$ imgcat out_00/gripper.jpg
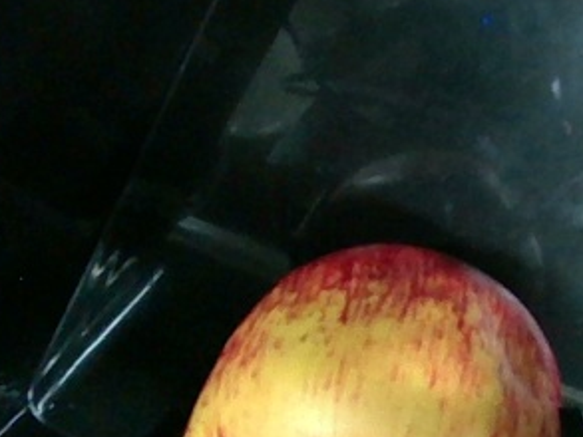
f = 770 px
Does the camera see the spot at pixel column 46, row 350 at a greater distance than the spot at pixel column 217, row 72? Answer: yes
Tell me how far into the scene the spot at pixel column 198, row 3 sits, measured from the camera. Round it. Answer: 16 centimetres
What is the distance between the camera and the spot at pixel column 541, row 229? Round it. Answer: 17 centimetres
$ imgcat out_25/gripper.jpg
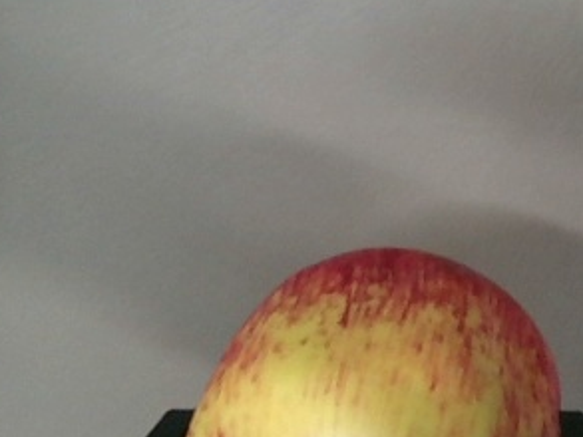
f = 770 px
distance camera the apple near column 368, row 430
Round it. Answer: 12 centimetres
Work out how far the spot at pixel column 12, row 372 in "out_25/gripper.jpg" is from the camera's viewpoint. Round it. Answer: 27 centimetres
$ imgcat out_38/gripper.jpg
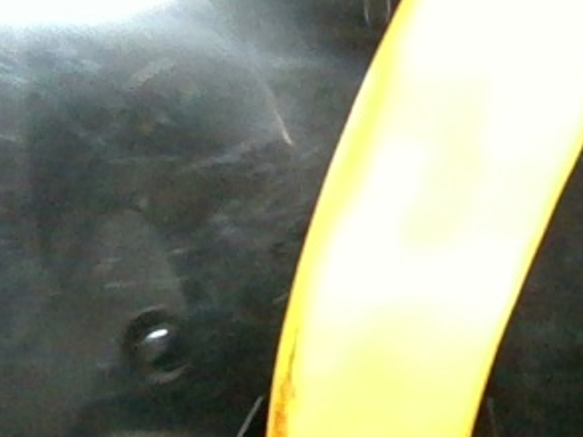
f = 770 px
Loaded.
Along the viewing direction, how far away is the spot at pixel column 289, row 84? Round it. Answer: 18 centimetres
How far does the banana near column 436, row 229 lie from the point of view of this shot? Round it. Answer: 12 centimetres
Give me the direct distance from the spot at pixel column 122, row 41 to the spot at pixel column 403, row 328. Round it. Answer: 10 centimetres
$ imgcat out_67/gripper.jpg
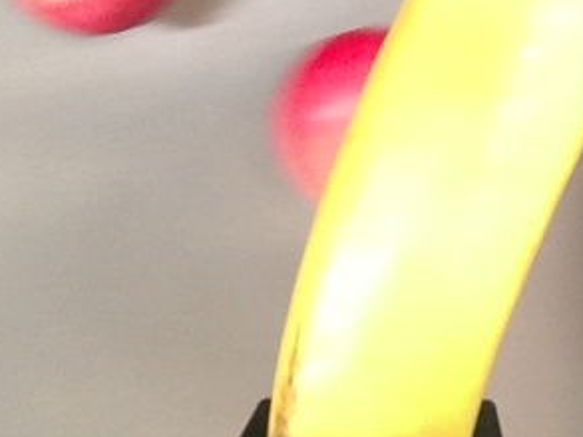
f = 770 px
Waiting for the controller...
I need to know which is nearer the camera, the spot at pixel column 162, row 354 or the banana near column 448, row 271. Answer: the banana near column 448, row 271
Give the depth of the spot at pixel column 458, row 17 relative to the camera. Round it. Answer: 11 centimetres
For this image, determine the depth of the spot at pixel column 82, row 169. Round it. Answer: 43 centimetres
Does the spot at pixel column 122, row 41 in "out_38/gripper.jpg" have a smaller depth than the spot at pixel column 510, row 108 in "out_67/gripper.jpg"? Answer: no
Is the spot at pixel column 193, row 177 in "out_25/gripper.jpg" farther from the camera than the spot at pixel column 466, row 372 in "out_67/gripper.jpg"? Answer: yes
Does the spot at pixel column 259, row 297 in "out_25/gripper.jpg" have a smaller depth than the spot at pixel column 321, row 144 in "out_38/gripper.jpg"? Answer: no
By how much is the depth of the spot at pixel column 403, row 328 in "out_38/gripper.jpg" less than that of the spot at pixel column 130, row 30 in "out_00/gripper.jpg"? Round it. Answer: 2 centimetres
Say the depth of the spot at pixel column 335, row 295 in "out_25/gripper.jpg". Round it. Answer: 14 centimetres
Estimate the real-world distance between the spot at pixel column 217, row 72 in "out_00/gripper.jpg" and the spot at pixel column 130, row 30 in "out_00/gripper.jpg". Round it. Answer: 3 centimetres
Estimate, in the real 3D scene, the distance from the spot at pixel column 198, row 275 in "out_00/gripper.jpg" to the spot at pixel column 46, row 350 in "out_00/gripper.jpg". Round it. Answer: 5 centimetres
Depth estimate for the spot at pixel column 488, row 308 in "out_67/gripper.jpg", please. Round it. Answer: 12 centimetres
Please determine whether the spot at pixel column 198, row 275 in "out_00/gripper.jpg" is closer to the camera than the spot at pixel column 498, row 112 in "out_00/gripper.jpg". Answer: no
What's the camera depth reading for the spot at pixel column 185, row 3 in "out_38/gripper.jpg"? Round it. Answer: 18 centimetres
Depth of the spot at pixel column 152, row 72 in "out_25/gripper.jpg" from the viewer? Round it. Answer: 23 centimetres
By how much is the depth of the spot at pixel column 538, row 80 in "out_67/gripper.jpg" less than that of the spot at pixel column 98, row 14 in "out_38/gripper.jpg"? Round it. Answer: 7 centimetres
